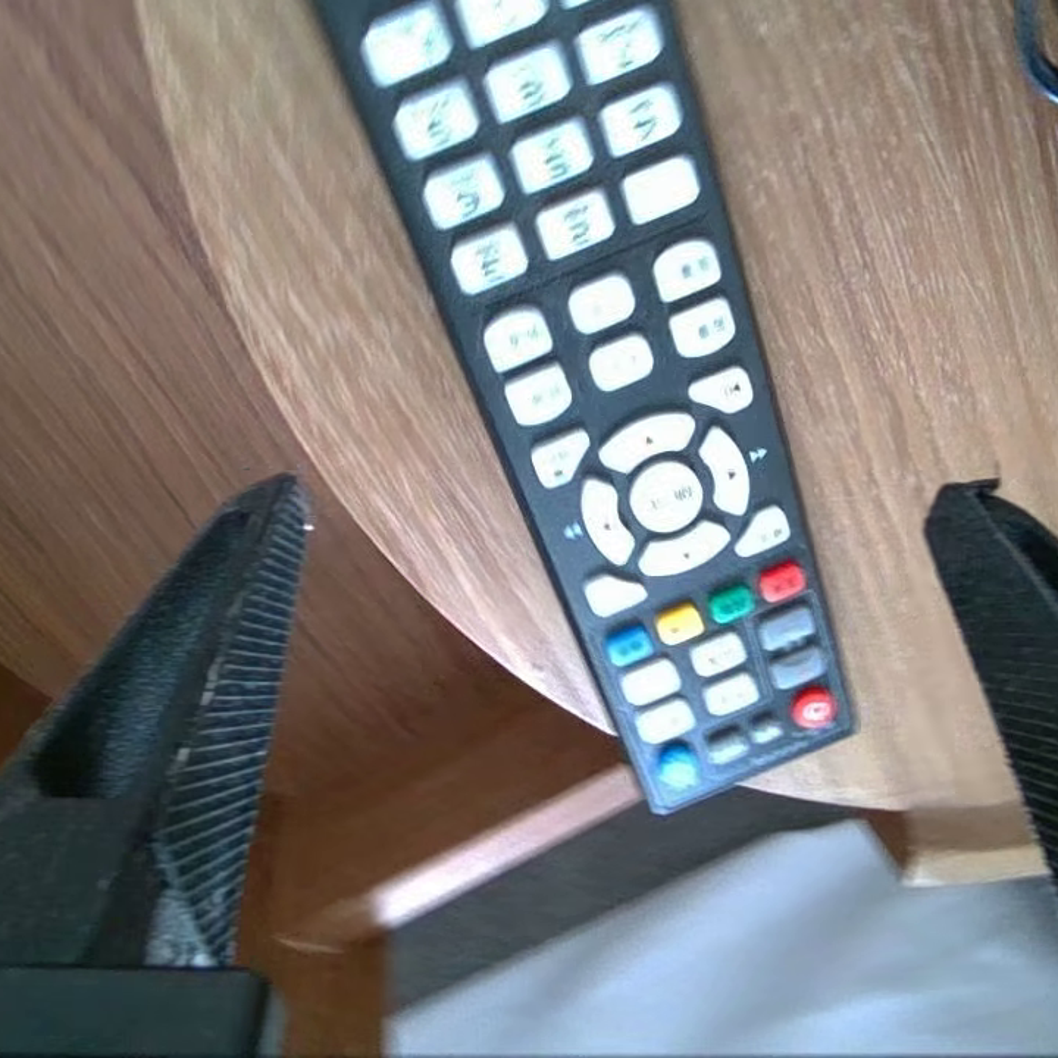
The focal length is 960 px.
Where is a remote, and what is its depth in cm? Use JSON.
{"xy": [528, 112], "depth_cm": 15.1}
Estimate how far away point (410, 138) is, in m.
0.15
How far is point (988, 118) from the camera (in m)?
0.17
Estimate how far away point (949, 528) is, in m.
0.12
